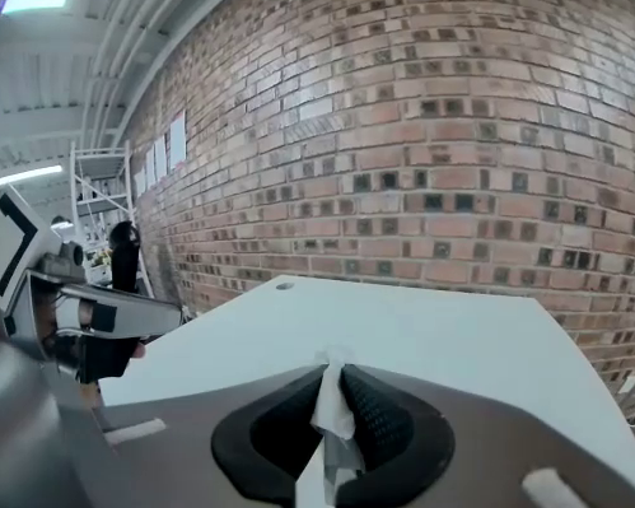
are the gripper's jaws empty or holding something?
they're holding something thin and white.
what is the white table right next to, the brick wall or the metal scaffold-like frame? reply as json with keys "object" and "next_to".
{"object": "white table", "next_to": "brick wall"}
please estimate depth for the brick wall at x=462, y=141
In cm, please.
In camera coordinates, the brick wall at x=462, y=141 has a depth of 35.7 centimetres.
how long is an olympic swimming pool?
an olympic swimming pool is 50 metres long.
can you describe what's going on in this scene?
a gripper with black fingers is seen up close over a pale table in an indoor space. there's a brick wall behind it, and on the left you can see some machinery, a white metal frame and a ceiling with lights and pipes.
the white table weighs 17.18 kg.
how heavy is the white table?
the white table weighs 17.18 kg.
